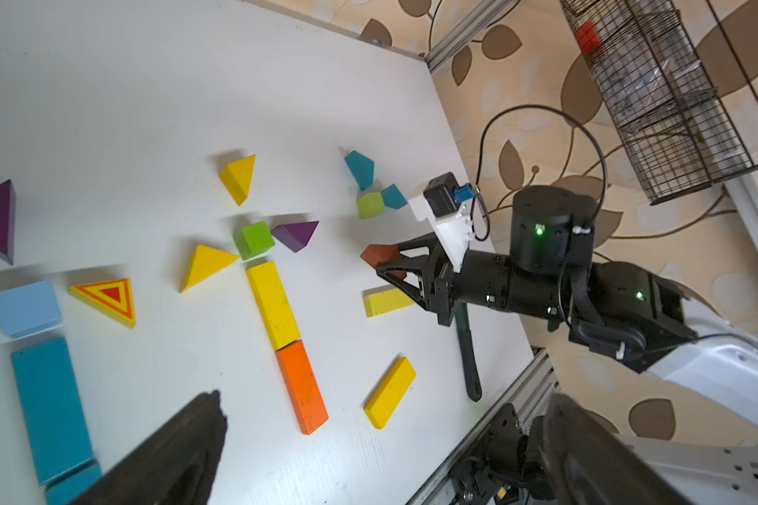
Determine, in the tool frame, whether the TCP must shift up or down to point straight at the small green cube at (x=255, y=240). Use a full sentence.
To aim directly at the small green cube at (x=255, y=240), the end effector must shift, in its own frame, down.
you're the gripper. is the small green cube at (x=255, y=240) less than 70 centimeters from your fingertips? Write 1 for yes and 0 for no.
1
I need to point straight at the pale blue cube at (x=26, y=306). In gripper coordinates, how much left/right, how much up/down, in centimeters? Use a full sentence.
To center the pale blue cube at (x=26, y=306) on the tool axis, the gripper moves 25.9 centimeters to the left and 6.9 centimeters down.
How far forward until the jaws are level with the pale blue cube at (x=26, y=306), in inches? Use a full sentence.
Only counting the approach direction, the pale blue cube at (x=26, y=306) is forward of the fingertip plane by 4.9 inches.
